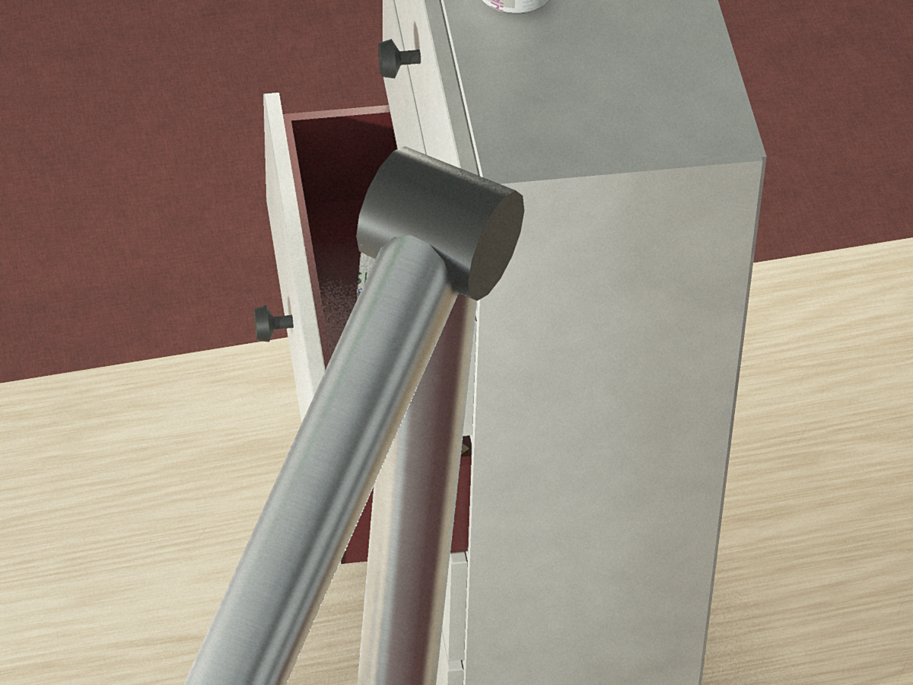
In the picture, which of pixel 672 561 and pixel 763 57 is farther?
pixel 763 57

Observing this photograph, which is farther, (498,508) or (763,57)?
(763,57)

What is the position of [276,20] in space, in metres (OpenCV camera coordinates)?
(-0.236, -0.423, 4.320)

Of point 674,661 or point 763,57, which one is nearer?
point 674,661

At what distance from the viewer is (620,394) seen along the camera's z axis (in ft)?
7.44

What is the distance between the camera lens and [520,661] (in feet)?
8.11

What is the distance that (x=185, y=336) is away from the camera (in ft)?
12.88

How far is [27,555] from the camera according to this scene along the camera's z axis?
2714 mm

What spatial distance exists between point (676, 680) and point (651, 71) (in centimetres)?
55.3

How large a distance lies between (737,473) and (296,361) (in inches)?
19.54

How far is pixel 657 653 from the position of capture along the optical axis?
2488 mm

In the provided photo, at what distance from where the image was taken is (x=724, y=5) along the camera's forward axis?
14.300ft

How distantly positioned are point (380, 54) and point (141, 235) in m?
1.79

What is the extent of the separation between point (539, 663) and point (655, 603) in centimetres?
10.3

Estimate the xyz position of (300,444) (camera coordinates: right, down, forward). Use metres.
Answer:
(-0.091, 0.059, 1.908)

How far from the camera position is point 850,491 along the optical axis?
2782mm

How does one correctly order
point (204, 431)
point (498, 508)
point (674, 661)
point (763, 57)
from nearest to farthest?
point (498, 508)
point (674, 661)
point (204, 431)
point (763, 57)

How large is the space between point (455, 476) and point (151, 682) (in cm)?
61.6

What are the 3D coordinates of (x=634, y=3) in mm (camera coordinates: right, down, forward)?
(120, -229, 2227)

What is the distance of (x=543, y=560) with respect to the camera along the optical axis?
2387 mm

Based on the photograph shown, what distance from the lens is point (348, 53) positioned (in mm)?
4278

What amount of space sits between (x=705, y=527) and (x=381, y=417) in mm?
534

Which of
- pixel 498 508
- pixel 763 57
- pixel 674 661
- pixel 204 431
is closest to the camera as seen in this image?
pixel 498 508
